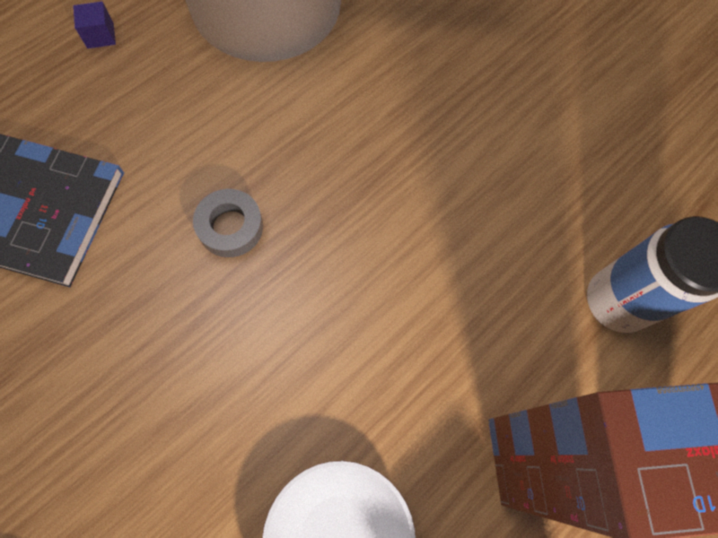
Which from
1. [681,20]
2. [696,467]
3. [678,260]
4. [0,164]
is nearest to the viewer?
[696,467]

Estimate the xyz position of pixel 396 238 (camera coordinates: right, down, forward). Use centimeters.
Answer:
(3.5, -2.9, 52.1)

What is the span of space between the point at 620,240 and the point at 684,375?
0.134 m

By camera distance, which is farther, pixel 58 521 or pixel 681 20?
pixel 681 20

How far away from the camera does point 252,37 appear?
54.5 centimetres

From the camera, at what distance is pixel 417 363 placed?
483 millimetres

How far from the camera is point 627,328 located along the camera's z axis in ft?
1.574

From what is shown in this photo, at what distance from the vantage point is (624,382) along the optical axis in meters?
0.485

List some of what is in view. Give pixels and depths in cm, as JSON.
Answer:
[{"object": "jar", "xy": [658, 276], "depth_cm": 39.9}, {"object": "block", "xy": [94, 24], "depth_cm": 55.1}]

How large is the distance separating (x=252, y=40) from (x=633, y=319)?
0.440 m

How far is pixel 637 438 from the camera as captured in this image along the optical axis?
0.266 meters

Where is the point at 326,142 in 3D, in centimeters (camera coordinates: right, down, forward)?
(-3.3, -12.7, 55.1)

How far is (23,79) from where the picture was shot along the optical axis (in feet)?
1.840

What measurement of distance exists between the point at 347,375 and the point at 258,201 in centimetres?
18.6

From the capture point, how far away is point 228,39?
21.89 inches

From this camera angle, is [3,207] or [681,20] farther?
[681,20]

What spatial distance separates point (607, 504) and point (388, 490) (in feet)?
0.621

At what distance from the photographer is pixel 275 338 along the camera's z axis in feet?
1.591
